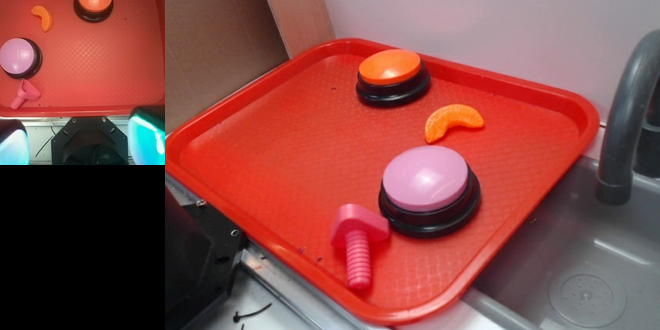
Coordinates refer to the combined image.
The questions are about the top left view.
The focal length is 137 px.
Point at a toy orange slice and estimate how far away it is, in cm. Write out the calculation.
Position in the image: (43, 17)
Edges: (35, 5), (50, 28)
Apparent span = sqrt((50 - 35)**2 + (28 - 5)**2) = 27 px
Real span ~ 5.8 cm
Distance = focal length * real span / apparent span = 137 * 5.8 / 27 = 29.4 cm
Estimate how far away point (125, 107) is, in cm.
27.4
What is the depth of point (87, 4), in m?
0.26
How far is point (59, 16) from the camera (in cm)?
29.4
